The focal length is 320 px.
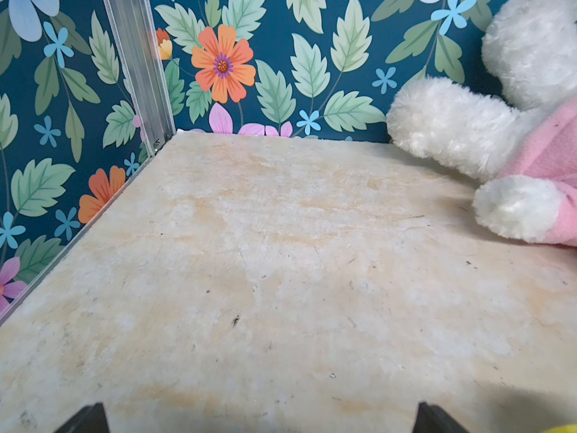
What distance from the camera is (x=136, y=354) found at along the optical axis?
0.655ft

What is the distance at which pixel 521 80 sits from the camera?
1.059 ft

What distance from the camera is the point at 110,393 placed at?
17.9cm

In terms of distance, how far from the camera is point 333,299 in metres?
0.235

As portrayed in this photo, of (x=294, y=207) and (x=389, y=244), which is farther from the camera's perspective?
(x=294, y=207)

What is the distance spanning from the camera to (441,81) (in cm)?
33.8

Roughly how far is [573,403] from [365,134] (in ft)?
1.080

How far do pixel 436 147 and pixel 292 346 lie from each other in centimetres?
23.1

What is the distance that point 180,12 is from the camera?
387mm

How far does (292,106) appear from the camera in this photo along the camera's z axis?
16.95 inches

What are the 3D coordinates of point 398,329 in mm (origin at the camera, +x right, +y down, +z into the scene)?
(71, 71, 216)

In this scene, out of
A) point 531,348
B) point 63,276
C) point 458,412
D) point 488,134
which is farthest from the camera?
point 488,134

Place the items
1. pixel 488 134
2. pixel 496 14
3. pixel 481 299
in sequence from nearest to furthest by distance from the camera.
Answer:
pixel 481 299 → pixel 488 134 → pixel 496 14

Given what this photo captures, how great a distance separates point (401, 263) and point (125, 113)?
0.378 m

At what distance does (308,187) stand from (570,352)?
23.5 cm

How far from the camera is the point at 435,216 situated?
1.000 feet

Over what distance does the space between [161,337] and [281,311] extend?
0.273ft

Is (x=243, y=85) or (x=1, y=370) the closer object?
(x=1, y=370)

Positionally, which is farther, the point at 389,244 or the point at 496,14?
the point at 496,14

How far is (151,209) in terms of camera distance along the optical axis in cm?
33.1

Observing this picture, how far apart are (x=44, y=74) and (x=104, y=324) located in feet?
0.835

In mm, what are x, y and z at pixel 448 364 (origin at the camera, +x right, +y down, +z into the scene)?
(96, 84, 198)

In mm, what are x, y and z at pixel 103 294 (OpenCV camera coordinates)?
(-146, 57, 242)
